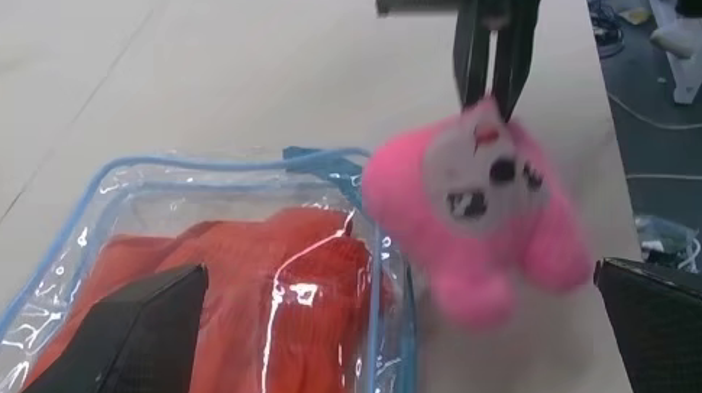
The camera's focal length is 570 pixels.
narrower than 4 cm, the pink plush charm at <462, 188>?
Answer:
Nope.
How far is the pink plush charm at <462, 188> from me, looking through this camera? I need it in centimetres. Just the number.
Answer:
22.3
